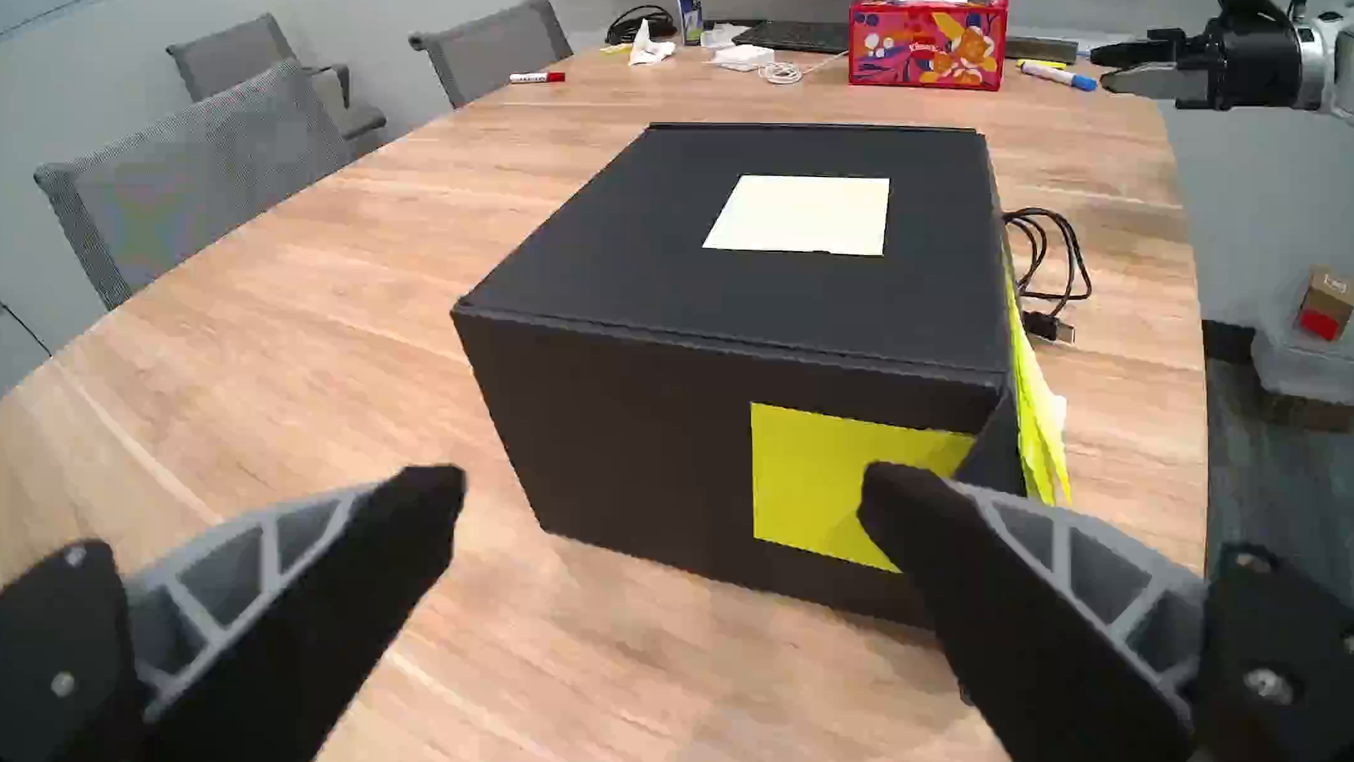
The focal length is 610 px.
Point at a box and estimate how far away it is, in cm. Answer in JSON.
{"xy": [635, 414], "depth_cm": 24.6}
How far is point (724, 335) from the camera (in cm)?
21.6
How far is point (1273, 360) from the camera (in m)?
1.13
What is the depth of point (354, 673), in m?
0.08
